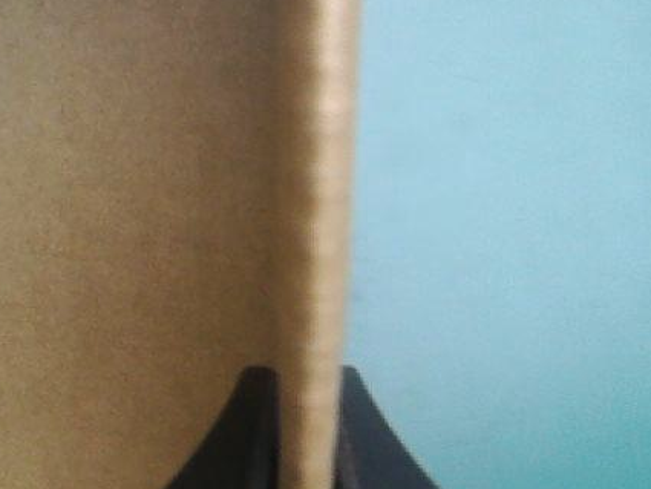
Is the camera more than 50 cm away from the point at (576,20)? No.
If I'm looking through this camera, how far away is the point at (533,65)? Roughly 28.5 cm.
I need to know which is nearer the camera, the point at (414,298) or the point at (227,479). The point at (227,479).
Estimate the camera's range to the point at (627,172). Roughly 29.0 cm.
distance camera the point at (539,269) Roughly 28.3 cm.
Depth reading at the point at (196,485)? Roughly 8.4 cm.
